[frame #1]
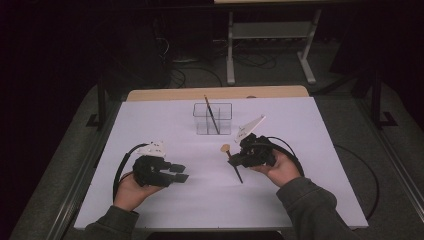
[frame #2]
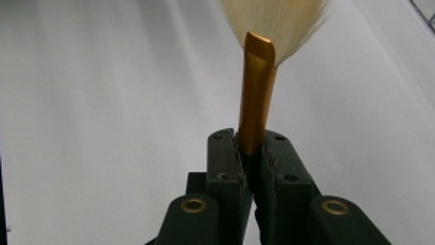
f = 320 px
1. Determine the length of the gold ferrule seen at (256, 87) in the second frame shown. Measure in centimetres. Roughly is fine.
3 centimetres
